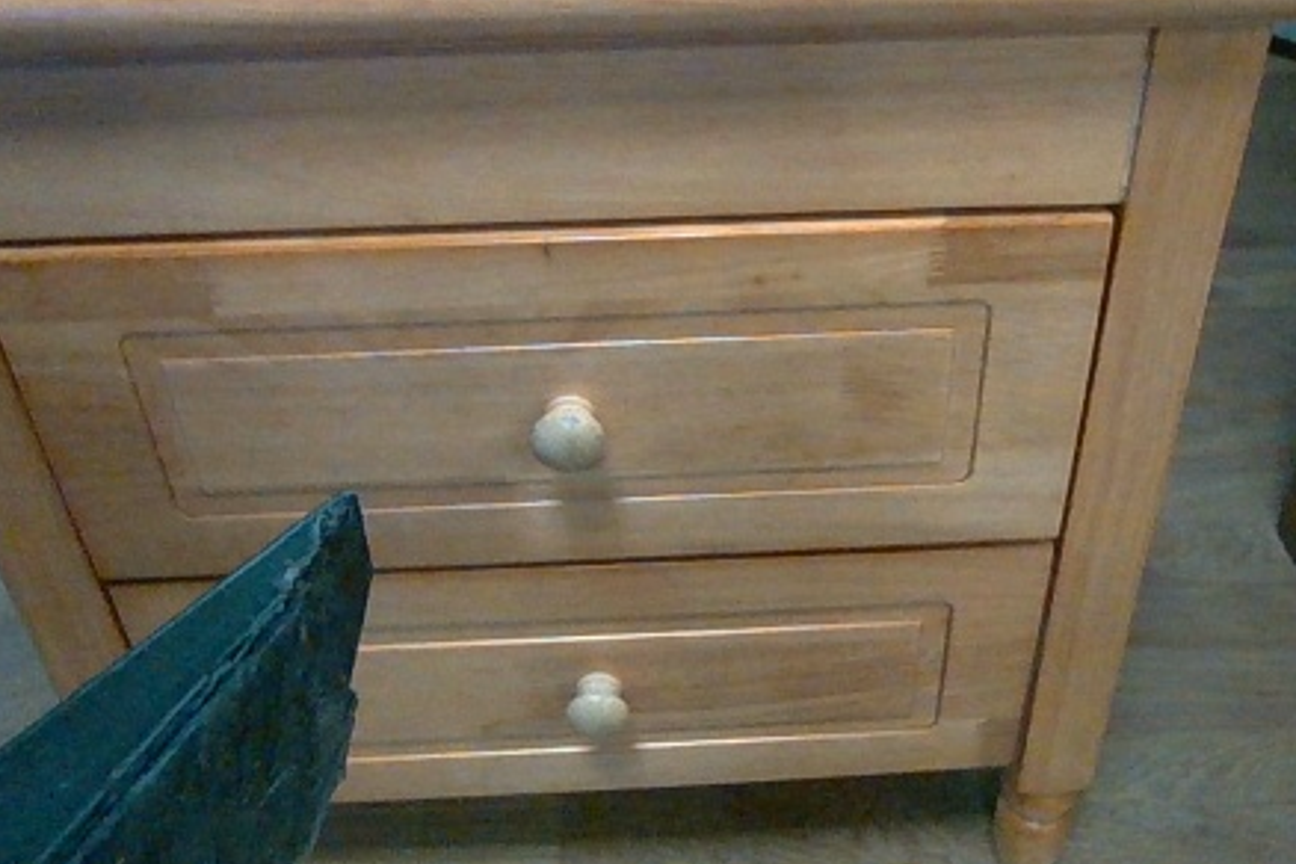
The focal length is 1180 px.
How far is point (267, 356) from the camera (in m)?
0.398
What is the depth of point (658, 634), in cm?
48.5
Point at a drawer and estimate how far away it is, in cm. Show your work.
Location: (569, 395)
Edges: (32, 414), (1085, 380)
Apparent span = sqrt((1085 - 32)**2 + (414 - 380)**2) = 1054 px
Actual span ~ 37.0 cm
Depth = focal length * actual span / apparent span = 1180 * 37.0 / 1054 = 41.4 cm
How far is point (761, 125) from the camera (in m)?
0.362
